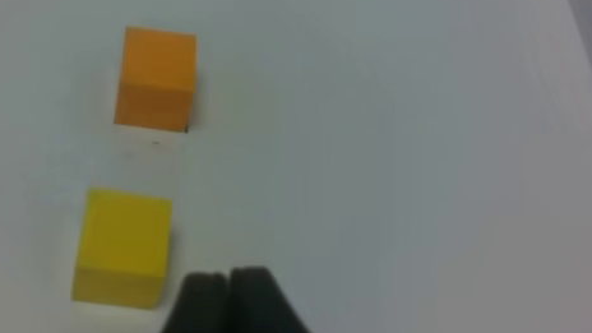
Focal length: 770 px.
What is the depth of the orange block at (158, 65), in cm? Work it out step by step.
Actual span ≈ 5.6 cm
Opposite edges: (151, 128), (163, 31)
Apparent span = sqrt((163 - 151)^2 + (128 - 31)^2) = 98 px
Depth = focal length * actual span / apparent span = 770 * 5.6 / 98 = 44.0 cm
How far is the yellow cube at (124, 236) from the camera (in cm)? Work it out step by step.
Actual span ≈ 5.3 cm
Opposite edges: (115, 304), (131, 194)
Apparent span = sqrt((131 - 115)^2 + (304 - 194)^2) = 111 px
Depth = focal length * actual span / apparent span = 770 * 5.3 / 111 = 36.8 cm
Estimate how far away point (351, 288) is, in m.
0.409
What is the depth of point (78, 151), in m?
0.428
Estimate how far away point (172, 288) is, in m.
0.388
